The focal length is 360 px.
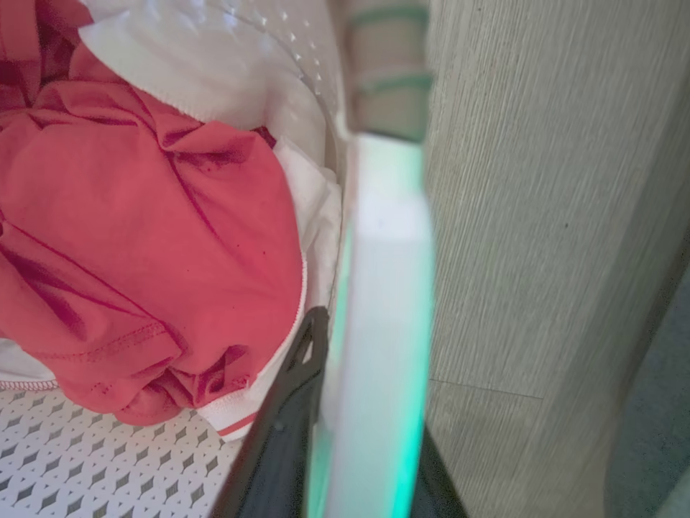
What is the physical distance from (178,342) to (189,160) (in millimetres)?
85

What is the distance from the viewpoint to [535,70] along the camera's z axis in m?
0.189

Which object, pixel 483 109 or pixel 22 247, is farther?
pixel 483 109

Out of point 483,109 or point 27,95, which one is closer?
point 27,95

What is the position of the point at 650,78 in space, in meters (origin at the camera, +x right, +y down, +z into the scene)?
(0.163, -0.096, 0.185)

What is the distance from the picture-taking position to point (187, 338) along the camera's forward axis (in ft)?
0.540

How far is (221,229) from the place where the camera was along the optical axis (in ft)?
0.507

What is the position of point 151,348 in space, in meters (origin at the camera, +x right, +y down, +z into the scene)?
(-0.088, 0.041, 0.158)

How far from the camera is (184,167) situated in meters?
0.151

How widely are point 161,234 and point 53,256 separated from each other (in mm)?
49

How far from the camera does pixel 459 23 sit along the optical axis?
0.615 ft

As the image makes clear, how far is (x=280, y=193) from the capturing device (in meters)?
0.150

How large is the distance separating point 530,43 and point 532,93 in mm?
25

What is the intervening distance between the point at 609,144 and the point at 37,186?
0.294 metres

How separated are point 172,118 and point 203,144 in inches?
0.69

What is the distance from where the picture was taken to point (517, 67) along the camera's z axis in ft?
0.623

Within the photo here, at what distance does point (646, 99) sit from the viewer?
0.191 m

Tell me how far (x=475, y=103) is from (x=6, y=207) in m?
0.237

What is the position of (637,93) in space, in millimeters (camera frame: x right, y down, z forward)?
(159, -90, 190)

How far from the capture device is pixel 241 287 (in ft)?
0.515

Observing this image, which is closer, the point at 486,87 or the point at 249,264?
the point at 249,264
